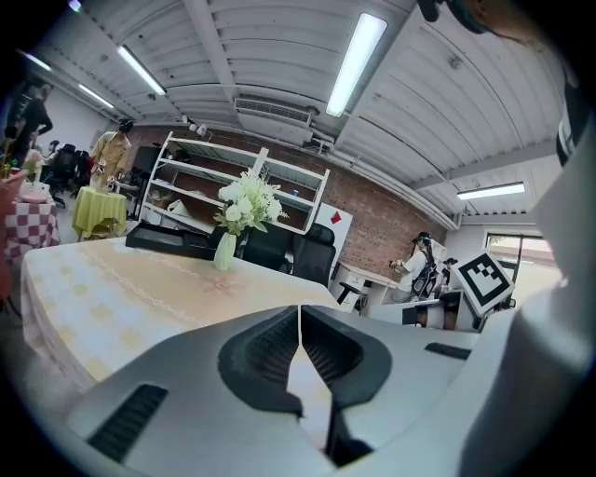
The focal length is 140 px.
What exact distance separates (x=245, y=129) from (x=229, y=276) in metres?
3.01

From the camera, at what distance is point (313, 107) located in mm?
1351

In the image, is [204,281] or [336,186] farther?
[336,186]

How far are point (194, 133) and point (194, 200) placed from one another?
4.220 ft

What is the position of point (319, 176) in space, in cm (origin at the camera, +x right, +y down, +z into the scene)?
(31.9, -88.7, 190.6)

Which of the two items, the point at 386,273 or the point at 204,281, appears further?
the point at 386,273

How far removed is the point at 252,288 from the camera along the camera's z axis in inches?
15.73

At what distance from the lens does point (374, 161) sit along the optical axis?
241.7cm

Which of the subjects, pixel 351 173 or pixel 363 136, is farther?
pixel 351 173

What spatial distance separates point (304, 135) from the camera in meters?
2.04

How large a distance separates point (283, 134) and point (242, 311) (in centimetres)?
274.5

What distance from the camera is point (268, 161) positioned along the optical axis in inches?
74.14

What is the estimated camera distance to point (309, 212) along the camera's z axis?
7.123ft

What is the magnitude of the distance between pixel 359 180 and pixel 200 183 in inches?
124.47

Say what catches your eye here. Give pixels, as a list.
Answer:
- person (419, 271)

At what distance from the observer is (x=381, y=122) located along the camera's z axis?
1.50 m

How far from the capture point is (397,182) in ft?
7.14

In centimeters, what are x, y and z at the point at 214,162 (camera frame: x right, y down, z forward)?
(-163.4, -149.8, 234.8)
